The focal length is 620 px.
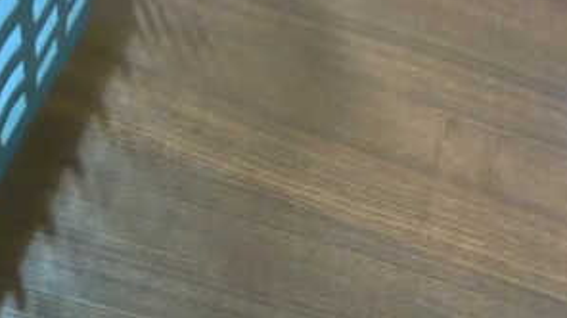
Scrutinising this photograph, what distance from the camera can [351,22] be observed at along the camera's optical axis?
437 mm

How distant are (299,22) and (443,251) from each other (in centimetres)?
18.2

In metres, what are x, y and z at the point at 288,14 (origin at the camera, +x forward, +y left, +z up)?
(0.429, -0.003, 0.096)

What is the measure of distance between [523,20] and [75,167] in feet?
1.117

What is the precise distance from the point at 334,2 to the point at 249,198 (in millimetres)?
170

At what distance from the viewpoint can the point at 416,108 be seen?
0.407 metres

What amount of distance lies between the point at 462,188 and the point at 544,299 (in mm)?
81

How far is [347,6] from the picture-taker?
0.445 meters

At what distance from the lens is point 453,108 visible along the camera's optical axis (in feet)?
1.355

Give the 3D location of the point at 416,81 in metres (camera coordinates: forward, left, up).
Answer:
(0.419, -0.089, 0.051)

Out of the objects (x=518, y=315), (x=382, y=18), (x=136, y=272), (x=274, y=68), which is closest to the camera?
(x=136, y=272)

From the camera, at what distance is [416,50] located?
0.435 m

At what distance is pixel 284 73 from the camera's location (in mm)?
400

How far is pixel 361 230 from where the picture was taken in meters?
0.349

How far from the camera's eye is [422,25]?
44.9cm

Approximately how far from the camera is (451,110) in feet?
1.351

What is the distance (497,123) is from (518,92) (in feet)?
0.117

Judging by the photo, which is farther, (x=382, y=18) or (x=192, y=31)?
(x=382, y=18)

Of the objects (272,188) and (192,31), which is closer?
(272,188)

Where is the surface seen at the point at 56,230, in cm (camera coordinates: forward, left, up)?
(31.5, 11.5, -3.7)

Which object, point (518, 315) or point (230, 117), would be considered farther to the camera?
point (230, 117)

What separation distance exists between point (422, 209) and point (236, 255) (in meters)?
0.116

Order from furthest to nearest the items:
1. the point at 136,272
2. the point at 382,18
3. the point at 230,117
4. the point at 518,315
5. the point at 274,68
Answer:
the point at 382,18
the point at 274,68
the point at 230,117
the point at 518,315
the point at 136,272
